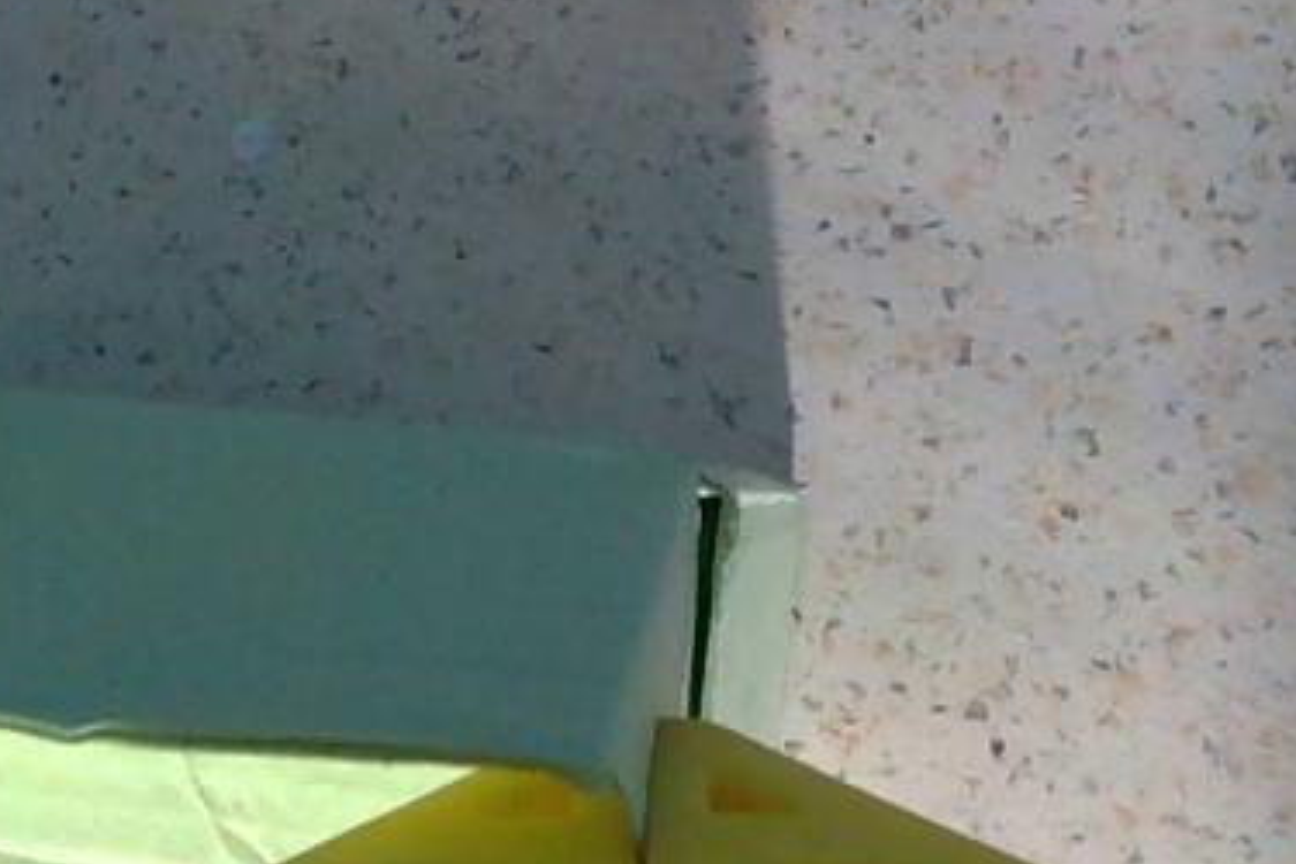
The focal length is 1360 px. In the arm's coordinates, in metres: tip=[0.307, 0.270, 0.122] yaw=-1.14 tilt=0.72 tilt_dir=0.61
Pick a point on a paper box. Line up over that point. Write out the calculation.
Paper box: at (53, 665)
Where the gripper would land: (752, 719)
Gap right in the picture: about -0.034 m
Gap up in the picture: about 0.009 m
Picture right, in the arm's axes = (cos(yaw), sin(yaw)) = (cos(-1.14), sin(-1.14)) = (0.418, -0.909)
Picture up, in the arm's axes = (-sin(yaw), cos(yaw)) = (0.909, 0.418)
Move = gap right * picture right + gap up * picture up = -0.034 * (0.418, -0.909) + 0.009 * (0.909, 0.418) = (-0.006, 0.035) m
Target = tip + move = (0.307, 0.270) + (-0.006, 0.035) = (0.301, 0.305) m
Distance to move = sqrt((-0.006)^2 + 0.035^2) = 0.036 m
Lined up already (within 0.02 m)? 0.036 >= 0.02, so no
